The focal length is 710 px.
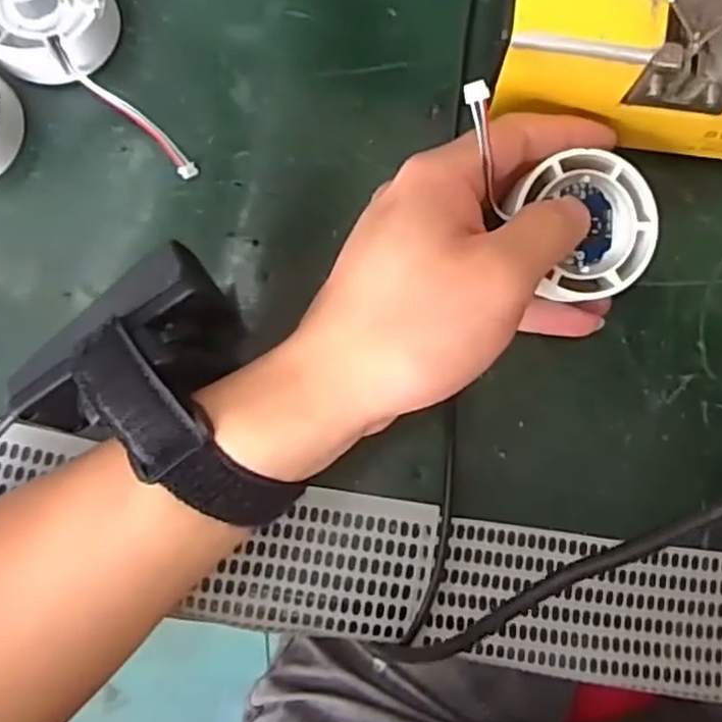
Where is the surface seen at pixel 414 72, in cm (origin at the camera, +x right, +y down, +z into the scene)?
(2.3, -12.3, 29.6)

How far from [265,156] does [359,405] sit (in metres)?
0.13

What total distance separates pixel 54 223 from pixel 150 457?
13.9 cm

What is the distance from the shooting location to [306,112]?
29.1cm

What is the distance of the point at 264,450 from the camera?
0.696 feet

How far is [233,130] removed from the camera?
11.47 inches

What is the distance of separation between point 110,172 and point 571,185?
0.611ft

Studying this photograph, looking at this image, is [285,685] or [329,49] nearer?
[329,49]

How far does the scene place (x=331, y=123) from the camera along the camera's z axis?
291mm

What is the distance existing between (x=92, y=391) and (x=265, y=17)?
6.95 inches

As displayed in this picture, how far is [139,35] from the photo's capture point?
0.30 meters

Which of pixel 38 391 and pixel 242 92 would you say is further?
pixel 242 92

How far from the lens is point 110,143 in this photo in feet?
0.98

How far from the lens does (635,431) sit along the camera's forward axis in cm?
27.8

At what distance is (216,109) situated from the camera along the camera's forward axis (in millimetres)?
293

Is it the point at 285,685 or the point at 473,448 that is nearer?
the point at 473,448

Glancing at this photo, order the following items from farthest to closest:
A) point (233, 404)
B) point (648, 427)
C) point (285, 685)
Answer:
point (285, 685), point (648, 427), point (233, 404)

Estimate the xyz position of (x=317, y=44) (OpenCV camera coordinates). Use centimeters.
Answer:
(-1.7, -13.3, 29.3)

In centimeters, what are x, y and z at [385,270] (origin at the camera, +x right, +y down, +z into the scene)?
(0.8, -2.7, 20.8)

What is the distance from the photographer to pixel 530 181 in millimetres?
246

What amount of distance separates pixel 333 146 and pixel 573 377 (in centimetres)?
13.6

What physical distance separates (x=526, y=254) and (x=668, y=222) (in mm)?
112

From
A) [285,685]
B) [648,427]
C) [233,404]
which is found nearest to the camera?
[233,404]
